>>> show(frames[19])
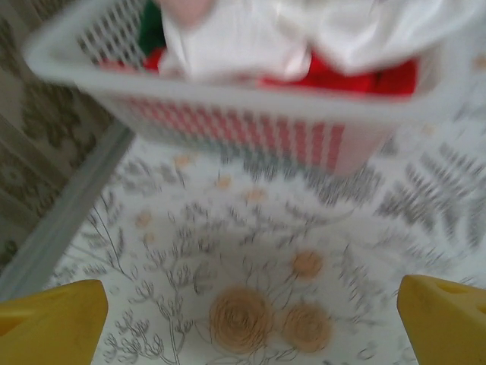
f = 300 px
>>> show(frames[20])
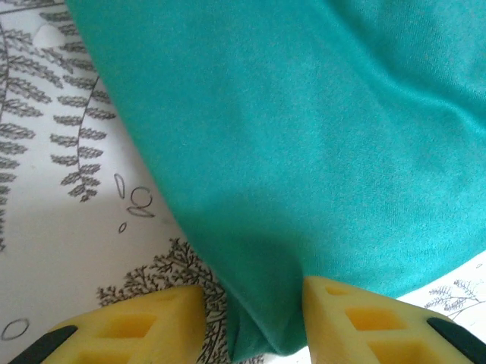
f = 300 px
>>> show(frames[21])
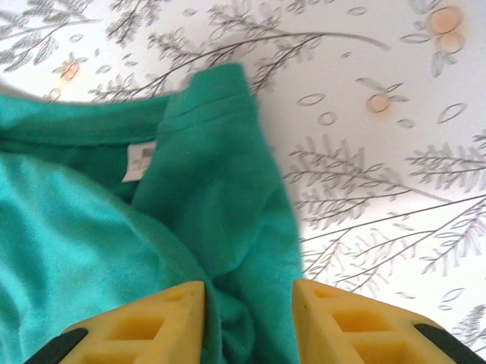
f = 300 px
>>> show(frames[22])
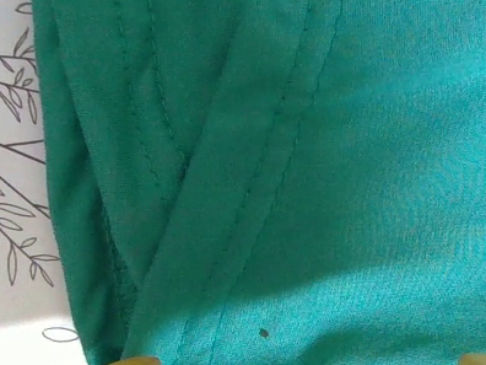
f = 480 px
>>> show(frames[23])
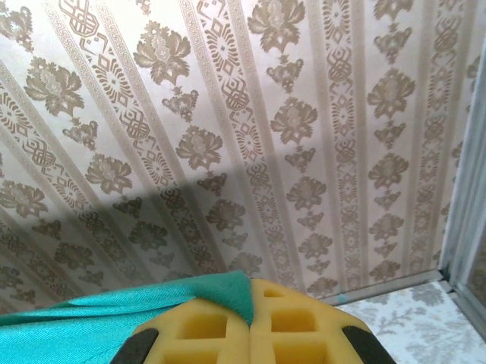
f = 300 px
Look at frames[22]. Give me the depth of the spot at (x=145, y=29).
10.5 cm
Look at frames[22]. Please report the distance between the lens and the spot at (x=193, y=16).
10.6 cm
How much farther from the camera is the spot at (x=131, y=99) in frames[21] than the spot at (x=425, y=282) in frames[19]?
6.4 cm
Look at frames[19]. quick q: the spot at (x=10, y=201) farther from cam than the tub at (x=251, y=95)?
yes
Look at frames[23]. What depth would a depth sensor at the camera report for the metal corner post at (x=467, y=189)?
51.1 cm
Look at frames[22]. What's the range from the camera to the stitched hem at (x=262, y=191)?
11.2 cm
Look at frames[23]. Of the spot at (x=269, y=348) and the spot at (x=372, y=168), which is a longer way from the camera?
the spot at (x=372, y=168)
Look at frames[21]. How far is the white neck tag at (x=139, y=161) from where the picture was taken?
14.3 cm
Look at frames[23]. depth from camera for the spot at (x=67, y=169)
42.5 cm
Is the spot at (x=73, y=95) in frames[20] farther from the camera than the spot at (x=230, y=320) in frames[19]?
no
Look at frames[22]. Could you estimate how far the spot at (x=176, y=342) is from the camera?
11.3 cm
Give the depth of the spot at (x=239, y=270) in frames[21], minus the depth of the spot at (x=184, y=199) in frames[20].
4.5 cm
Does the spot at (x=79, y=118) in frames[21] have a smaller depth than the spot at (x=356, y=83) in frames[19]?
yes
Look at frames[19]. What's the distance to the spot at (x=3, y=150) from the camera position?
26.1 cm
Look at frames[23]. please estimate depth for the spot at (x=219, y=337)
7.3 cm
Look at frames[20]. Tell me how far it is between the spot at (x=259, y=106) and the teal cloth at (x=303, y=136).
1.7 cm
